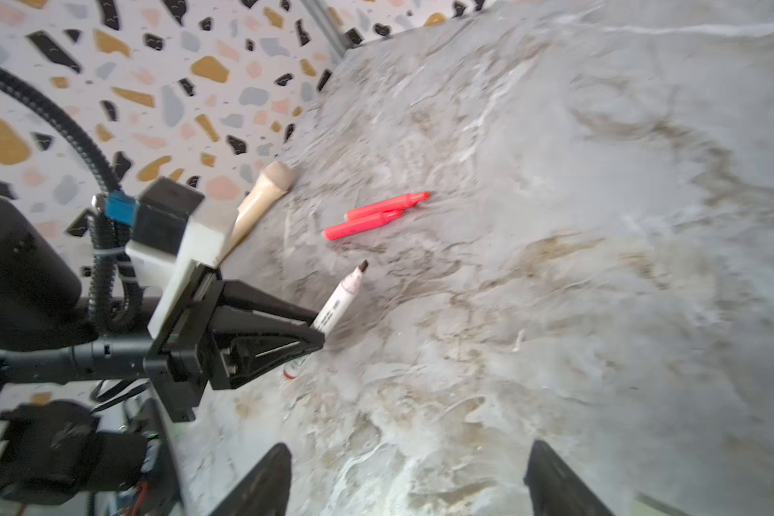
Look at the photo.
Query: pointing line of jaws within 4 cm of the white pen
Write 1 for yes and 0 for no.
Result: 0
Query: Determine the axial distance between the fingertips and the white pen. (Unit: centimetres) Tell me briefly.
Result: Looking down the gripper's axis, the fingertips are behind the white pen by 15.0 cm.
